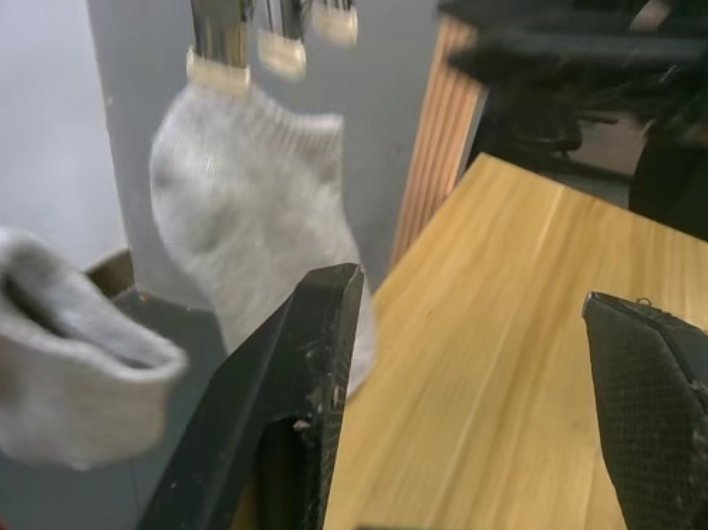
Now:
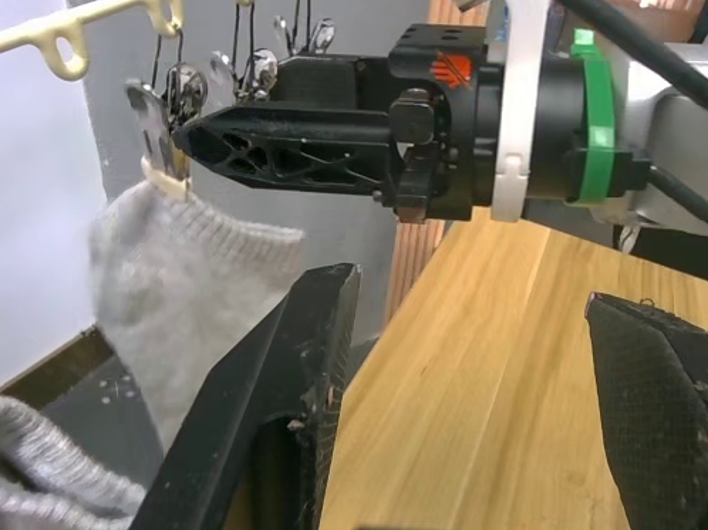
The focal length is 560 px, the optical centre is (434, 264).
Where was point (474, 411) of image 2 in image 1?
[480, 354]
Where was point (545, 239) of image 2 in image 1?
[558, 195]
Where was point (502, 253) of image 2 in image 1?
[515, 206]
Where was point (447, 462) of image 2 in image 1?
[451, 401]
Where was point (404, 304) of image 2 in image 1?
[413, 248]
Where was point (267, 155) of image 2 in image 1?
moved
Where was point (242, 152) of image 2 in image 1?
moved
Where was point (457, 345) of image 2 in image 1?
[465, 291]
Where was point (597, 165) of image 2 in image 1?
moved
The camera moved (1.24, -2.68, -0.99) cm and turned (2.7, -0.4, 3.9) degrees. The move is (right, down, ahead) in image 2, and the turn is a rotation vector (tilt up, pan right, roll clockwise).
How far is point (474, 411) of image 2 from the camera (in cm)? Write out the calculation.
In image 1: (480, 354)
Lens distortion: small
With the camera's turn undone = (480, 354) rotated by (-2.7, 0.4, -3.9) degrees = (491, 378)
Shift in y = 378 - 411 = -33 px
Pixels from centre = 378 - 264 = 114 px
Depth = (focal length × move down - pixels from centre × move ahead) / shift = (560 × (-2.68) - 114 × (-0.99)) / (-33) = (-1500.8 - (-112.86)) / (-33) = -1387.94 / (-33) = 42.1 cm
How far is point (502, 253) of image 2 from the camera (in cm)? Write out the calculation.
In image 1: (515, 206)
Lens distortion: small
With the camera's turn undone = (515, 206) rotated by (-2.7, 0.4, -3.9) degrees = (515, 227)
Shift in y = 227 - 253 = -26 px
Pixels from centre = 227 - 264 = -37 px
Depth = (focal length × move down - pixels from centre × move ahead) / shift = (560 × (-2.68) - (-37) × (-0.99)) / (-26) = (-1500.8 - 36.63) / (-26) = -1537.43 / (-26) = 59.1 cm
